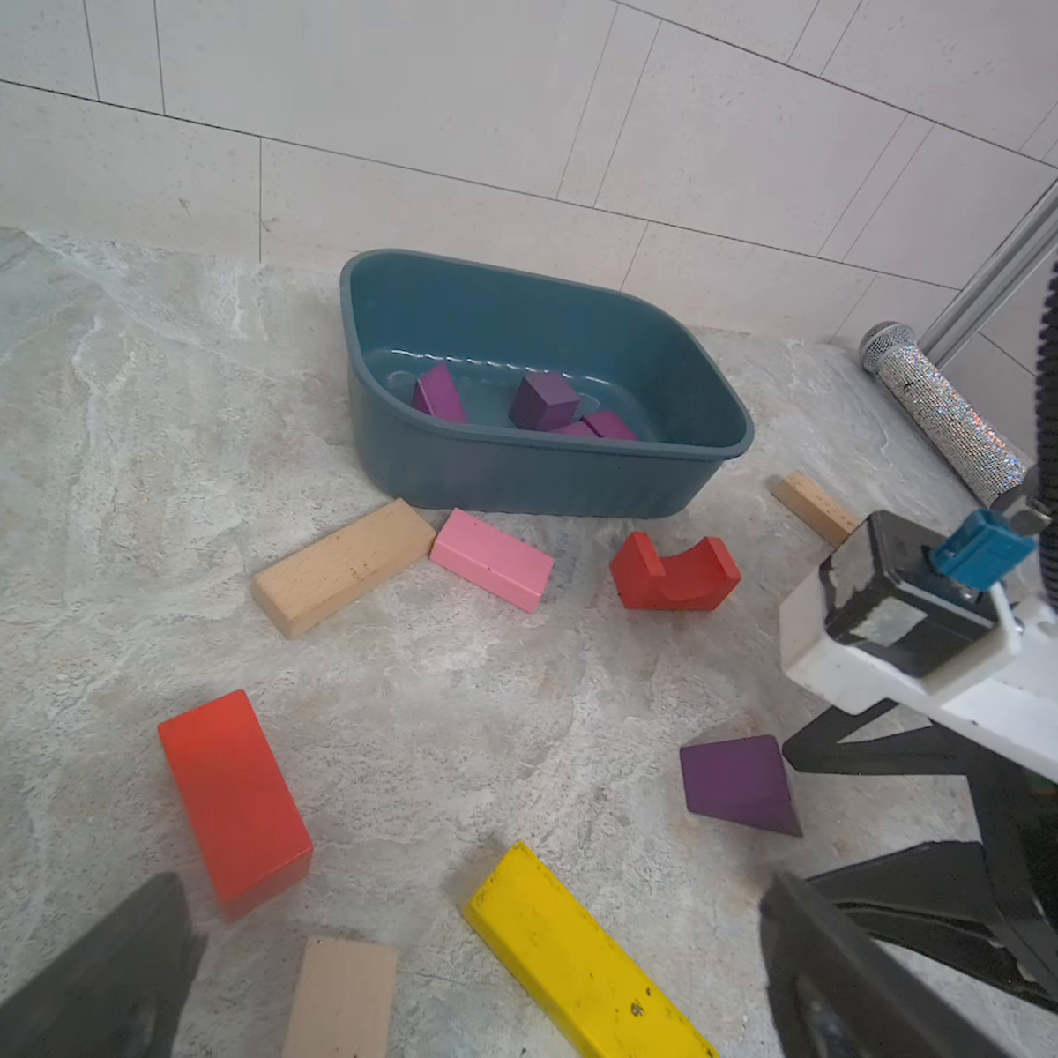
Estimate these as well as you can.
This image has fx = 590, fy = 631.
Distance between the red bar at (240, 806) and the yellow bar at (599, 997) please Answer: roughly 5.2 inches
distance from camera to the yellow bar at (599, 997)? Answer: roughly 7.7 inches
